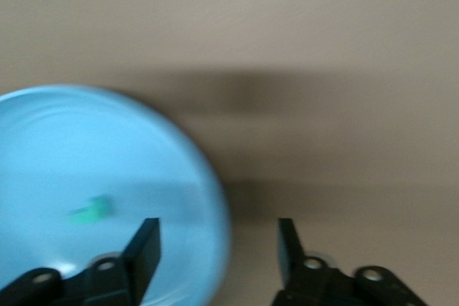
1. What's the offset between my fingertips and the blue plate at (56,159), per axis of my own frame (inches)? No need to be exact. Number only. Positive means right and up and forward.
-4, +1, +2
